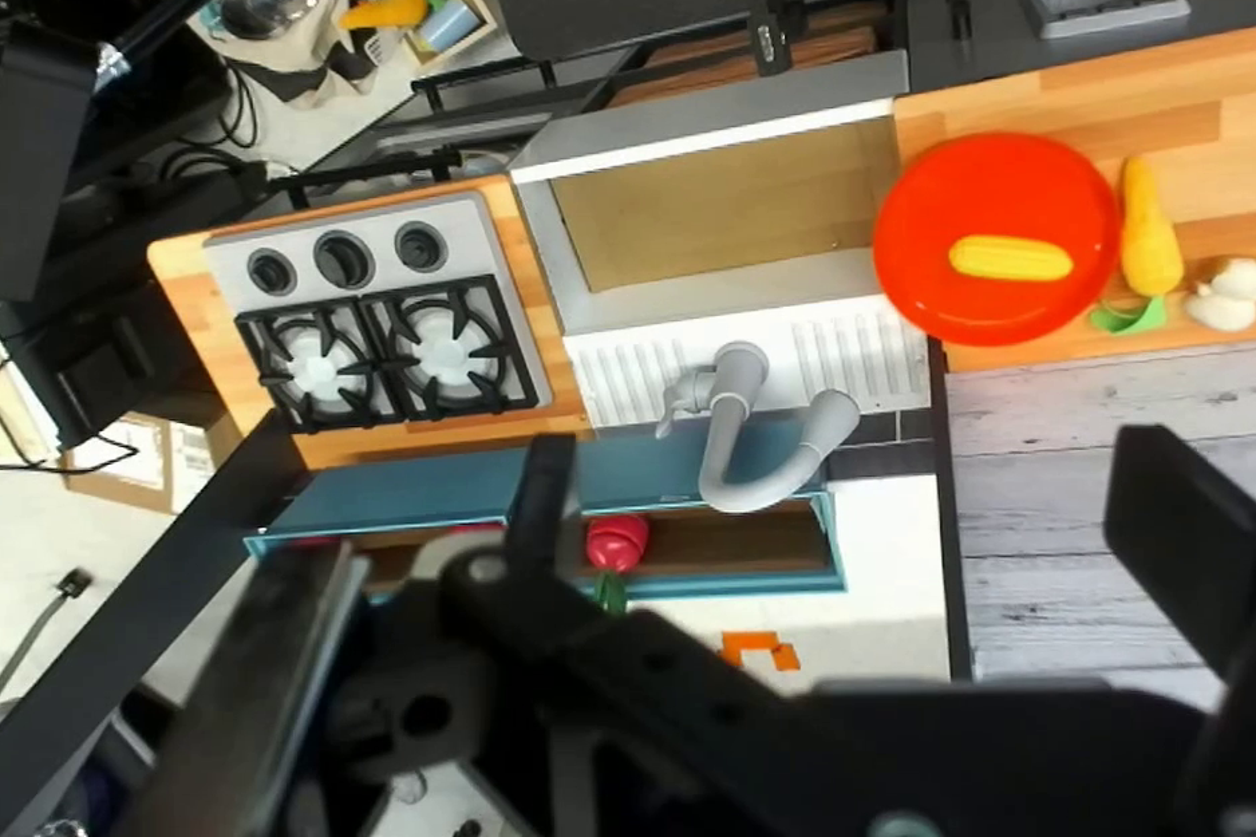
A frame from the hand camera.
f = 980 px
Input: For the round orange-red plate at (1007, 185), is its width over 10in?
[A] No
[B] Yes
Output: [A] No
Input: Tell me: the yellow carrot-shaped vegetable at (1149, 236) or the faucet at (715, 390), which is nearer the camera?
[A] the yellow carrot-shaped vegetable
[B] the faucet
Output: [A] the yellow carrot-shaped vegetable
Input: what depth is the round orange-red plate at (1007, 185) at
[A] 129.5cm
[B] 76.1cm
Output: [B] 76.1cm
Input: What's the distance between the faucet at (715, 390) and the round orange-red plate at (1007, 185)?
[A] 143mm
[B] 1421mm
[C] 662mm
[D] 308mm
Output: [D] 308mm
